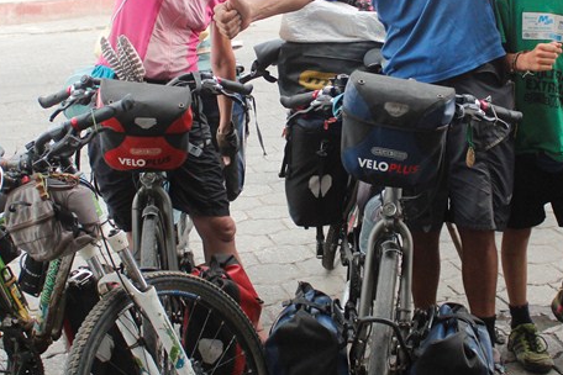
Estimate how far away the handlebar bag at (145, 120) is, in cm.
326.2
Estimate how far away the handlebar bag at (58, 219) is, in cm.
298.6
